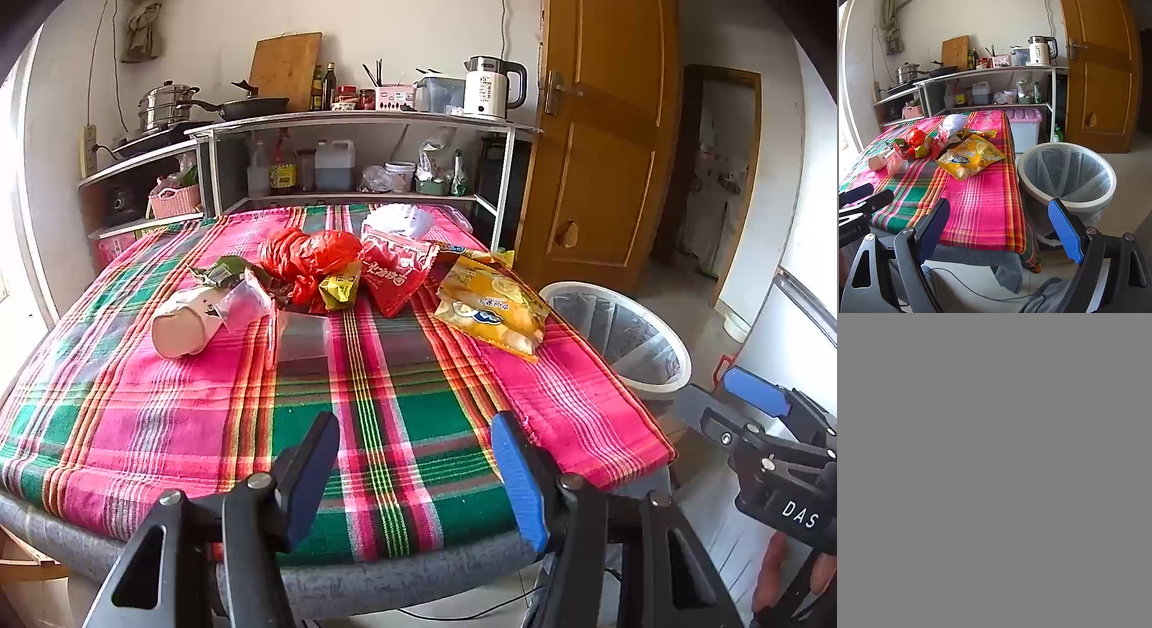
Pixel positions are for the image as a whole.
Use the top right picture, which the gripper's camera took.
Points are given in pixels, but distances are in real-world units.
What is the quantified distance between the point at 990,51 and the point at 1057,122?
0.852 meters

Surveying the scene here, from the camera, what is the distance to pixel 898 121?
3.991 ft

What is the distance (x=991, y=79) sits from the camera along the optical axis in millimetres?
1320

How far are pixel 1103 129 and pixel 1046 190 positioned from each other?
1.041 m

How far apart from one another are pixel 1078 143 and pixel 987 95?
3.004 feet

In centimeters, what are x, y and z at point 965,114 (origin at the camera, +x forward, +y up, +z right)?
(60.4, 18.0, -12.7)

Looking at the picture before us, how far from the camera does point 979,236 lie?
0.148 metres

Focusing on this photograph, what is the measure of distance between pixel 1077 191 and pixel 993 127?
1.056ft

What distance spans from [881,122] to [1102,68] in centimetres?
216.9

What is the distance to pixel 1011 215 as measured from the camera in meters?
0.173

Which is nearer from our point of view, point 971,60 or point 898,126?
point 898,126

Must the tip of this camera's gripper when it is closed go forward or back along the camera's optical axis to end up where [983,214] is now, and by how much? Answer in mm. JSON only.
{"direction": "forward", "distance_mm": 49}

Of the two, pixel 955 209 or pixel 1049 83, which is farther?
pixel 1049 83

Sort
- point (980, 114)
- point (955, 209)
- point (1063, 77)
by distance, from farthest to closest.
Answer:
point (1063, 77)
point (980, 114)
point (955, 209)

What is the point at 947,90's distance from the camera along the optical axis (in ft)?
4.197

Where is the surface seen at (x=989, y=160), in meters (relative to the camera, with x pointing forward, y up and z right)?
(0.268, -0.008, -0.010)

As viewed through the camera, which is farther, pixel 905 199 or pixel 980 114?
pixel 980 114

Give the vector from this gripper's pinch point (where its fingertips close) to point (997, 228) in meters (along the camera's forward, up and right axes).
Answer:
(0.030, -0.042, -0.002)

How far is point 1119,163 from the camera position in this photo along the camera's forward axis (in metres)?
1.000

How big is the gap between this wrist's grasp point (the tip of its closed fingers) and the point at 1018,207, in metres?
0.070

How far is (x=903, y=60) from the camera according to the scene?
4.146ft

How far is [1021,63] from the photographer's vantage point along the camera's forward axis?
3.356 ft

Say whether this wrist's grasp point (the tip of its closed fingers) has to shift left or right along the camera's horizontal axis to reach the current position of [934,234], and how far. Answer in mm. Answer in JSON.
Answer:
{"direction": "left", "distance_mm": 43}

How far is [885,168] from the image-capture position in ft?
0.980

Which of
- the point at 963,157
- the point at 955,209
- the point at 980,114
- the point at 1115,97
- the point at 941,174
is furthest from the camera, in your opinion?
the point at 1115,97

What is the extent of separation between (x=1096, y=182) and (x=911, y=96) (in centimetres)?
152.8

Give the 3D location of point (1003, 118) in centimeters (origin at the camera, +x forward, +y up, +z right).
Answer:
(51.2, 13.3, 2.7)
